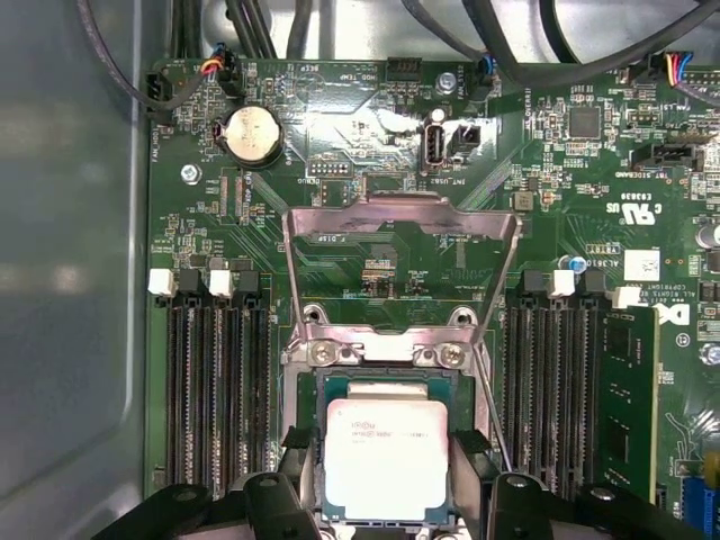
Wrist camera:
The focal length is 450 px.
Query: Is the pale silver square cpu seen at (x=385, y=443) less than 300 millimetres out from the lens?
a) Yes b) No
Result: a
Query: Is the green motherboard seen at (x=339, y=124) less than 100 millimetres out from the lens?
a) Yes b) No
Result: b
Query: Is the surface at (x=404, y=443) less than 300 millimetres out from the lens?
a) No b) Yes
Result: b
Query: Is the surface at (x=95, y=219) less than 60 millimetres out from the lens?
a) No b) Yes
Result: a
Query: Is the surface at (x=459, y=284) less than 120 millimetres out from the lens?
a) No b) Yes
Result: a
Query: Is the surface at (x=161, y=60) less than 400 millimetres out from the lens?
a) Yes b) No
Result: a
